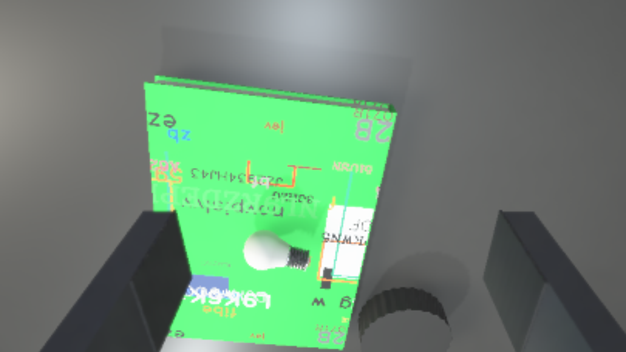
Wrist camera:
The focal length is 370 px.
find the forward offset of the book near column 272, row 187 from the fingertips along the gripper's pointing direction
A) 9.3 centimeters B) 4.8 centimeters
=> A
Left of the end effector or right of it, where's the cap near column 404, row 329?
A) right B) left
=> A
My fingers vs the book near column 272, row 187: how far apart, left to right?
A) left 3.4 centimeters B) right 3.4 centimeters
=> A
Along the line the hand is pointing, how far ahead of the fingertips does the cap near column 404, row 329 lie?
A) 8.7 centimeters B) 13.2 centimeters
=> A
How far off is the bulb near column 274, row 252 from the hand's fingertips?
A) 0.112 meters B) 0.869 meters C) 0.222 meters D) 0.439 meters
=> A
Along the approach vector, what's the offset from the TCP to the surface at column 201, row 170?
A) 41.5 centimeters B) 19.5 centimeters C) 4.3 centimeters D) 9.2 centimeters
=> D
